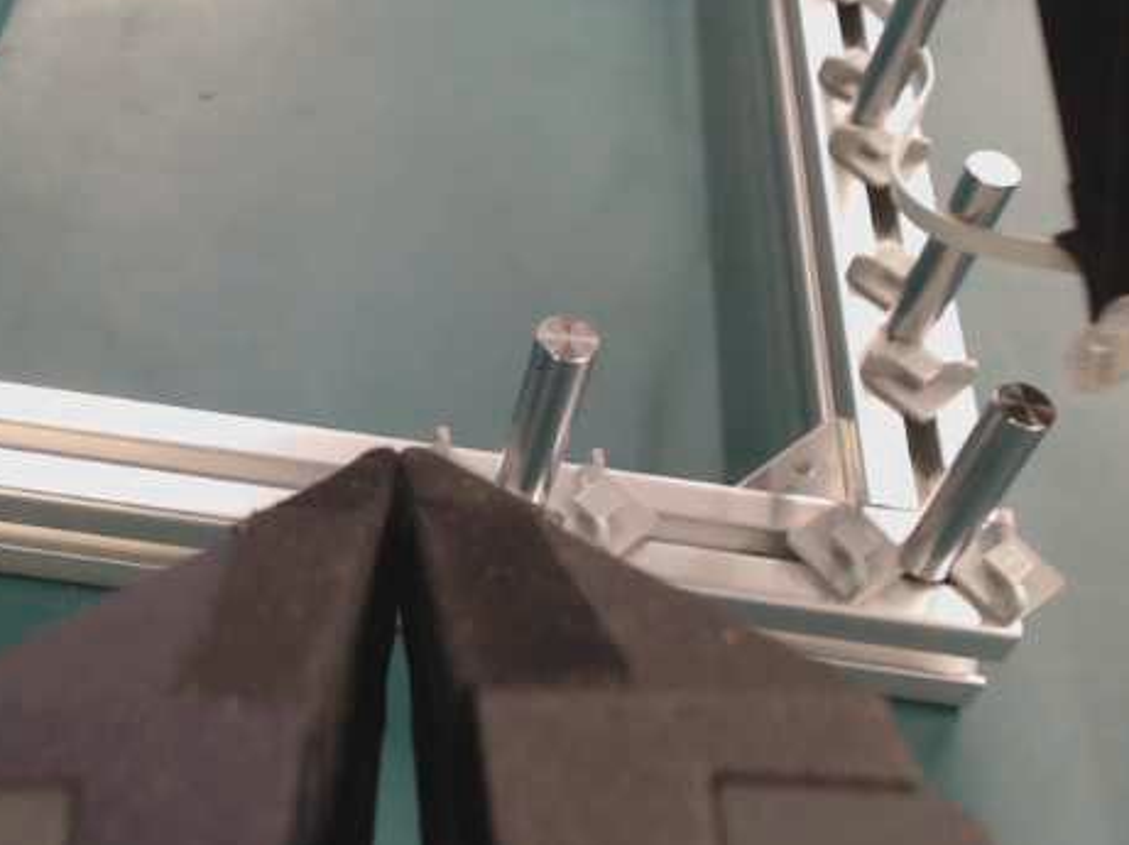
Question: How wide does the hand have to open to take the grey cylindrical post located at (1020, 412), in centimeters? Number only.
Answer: 1.1

